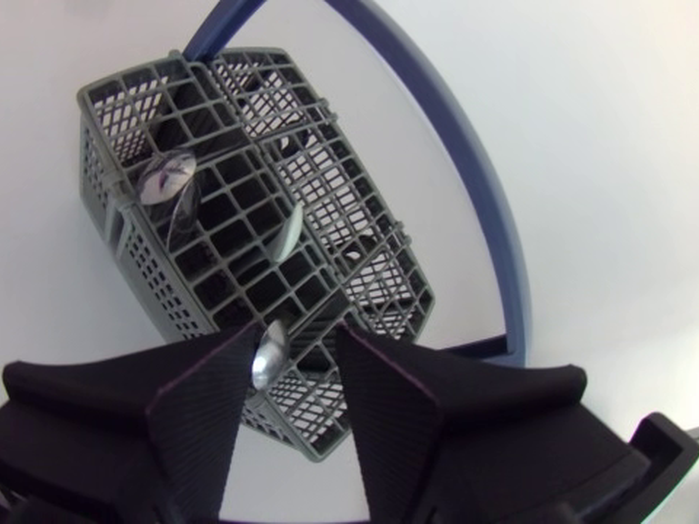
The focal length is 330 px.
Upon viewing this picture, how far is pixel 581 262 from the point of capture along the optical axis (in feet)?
1.91

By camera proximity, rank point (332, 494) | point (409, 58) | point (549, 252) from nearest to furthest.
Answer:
point (409, 58), point (332, 494), point (549, 252)

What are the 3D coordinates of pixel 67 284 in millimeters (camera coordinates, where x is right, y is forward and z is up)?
(-191, 166, -19)

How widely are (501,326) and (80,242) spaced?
2.304 ft

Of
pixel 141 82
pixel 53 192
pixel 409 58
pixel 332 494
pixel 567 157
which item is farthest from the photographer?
pixel 567 157

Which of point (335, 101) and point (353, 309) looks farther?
point (335, 101)

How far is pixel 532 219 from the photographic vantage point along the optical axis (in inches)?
23.59

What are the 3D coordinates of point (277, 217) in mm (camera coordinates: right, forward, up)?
(-35, 160, 22)

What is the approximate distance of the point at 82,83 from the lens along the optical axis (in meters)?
0.19

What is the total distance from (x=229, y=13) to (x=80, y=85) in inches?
7.63

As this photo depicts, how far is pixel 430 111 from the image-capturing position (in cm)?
8.7

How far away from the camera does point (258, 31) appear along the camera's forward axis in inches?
13.70

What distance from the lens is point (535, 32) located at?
1.280ft

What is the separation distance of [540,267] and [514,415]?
0.72 metres

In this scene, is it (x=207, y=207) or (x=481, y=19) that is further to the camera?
(x=481, y=19)

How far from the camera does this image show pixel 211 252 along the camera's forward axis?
13.0 centimetres

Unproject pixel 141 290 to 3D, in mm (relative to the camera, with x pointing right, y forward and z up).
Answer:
(-125, 173, -19)

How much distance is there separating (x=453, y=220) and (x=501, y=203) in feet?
1.63

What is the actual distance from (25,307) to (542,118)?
2.351 feet

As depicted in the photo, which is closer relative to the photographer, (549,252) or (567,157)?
(567,157)

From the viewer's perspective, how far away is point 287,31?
387 millimetres

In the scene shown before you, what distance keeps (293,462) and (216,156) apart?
0.26 meters

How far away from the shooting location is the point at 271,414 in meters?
0.14
